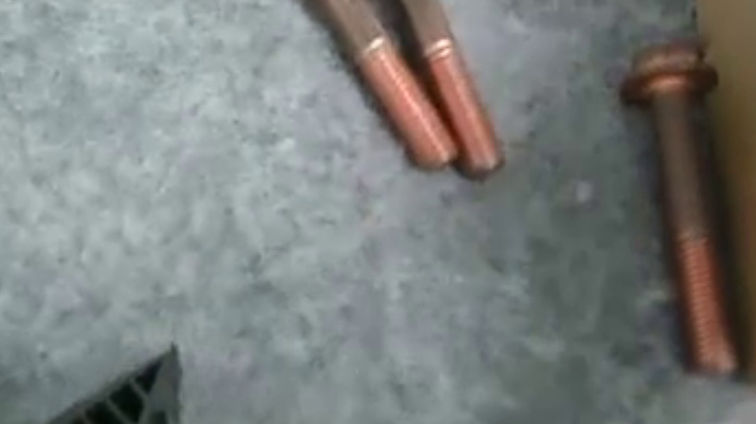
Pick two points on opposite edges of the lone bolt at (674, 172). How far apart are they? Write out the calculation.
Physical span ~ 7.4 cm
Edge pixels: (664, 46), (691, 366)
Apparent span = sqrt((691 - 664)**2 + (366 - 46)**2) = 321 px
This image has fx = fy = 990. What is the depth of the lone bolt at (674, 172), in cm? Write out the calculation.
Depth = focal length * physical span / apparent span = 990 * 7.4 / 321 = 22.8 cm
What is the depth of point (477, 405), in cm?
19.6
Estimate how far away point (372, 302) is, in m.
0.201
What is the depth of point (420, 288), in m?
0.205
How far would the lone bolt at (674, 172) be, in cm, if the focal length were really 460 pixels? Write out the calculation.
Depth = focal length * physical span / apparent span = 460 * 7.4 / 321 = 10.6 cm
